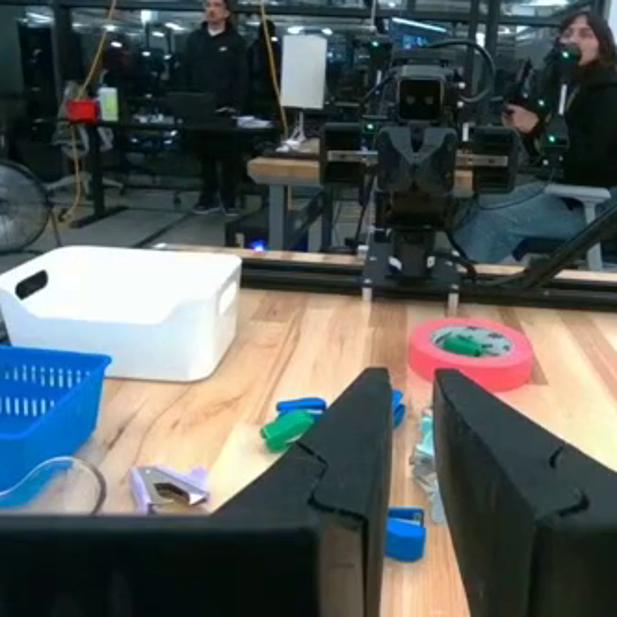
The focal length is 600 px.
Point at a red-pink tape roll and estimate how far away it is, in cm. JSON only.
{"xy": [500, 372], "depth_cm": 53.1}
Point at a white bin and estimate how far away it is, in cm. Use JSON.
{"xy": [175, 329], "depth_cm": 50.3}
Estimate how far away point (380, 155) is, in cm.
57.1
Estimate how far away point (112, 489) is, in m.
0.384
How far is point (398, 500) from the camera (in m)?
0.386
